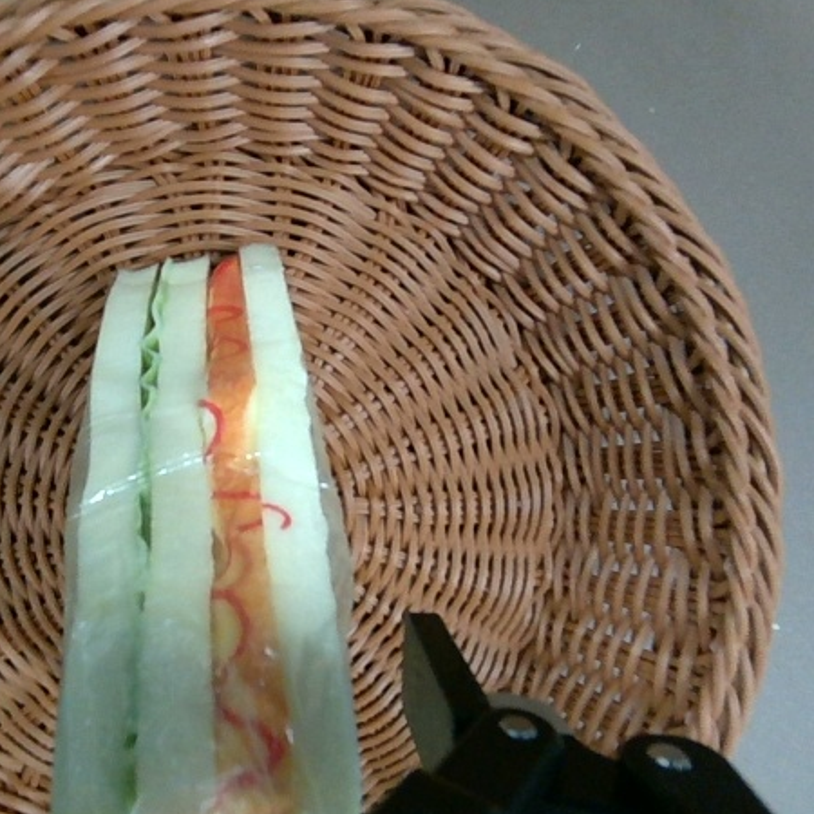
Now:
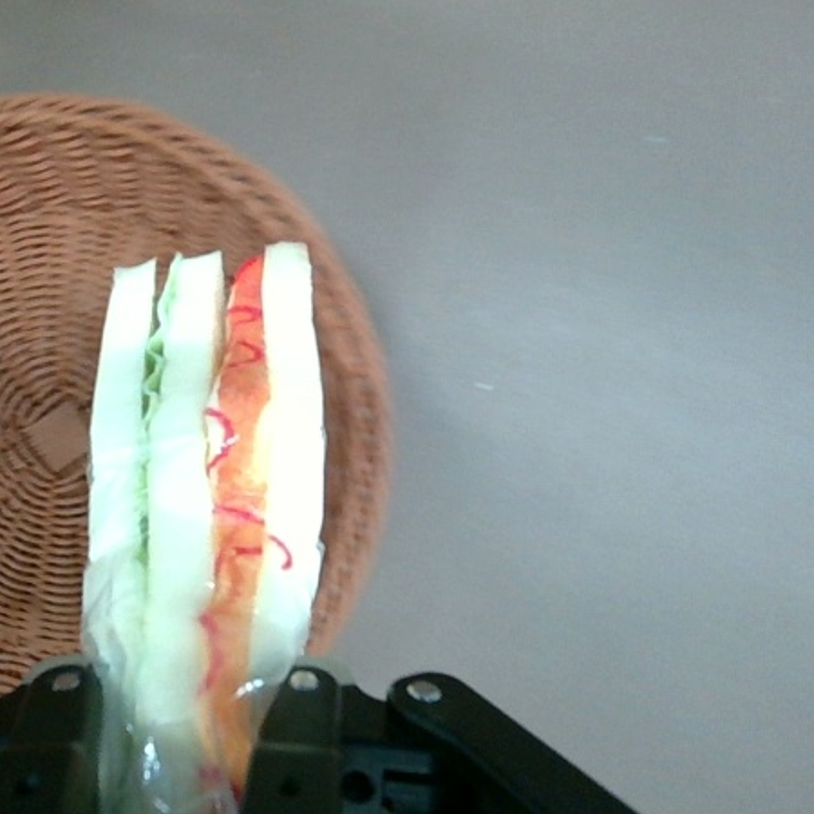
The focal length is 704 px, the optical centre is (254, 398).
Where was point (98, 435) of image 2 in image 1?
moved
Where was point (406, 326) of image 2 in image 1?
hidden
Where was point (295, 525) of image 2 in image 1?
moved
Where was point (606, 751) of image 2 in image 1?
out of view
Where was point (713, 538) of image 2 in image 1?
out of view
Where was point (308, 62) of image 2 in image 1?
[723, 122]
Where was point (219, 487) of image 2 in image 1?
moved
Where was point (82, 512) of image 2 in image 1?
hidden
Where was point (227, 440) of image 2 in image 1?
moved
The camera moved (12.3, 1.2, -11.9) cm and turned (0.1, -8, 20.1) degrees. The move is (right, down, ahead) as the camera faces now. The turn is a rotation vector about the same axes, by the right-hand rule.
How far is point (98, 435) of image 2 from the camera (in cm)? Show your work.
Match in image 1: it moved, so can't triangulate
Estimated depth ≈ 14.5 cm
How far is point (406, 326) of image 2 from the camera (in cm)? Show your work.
Match in image 1: hidden, so can't triangulate
Estimated depth ≈ 33.9 cm
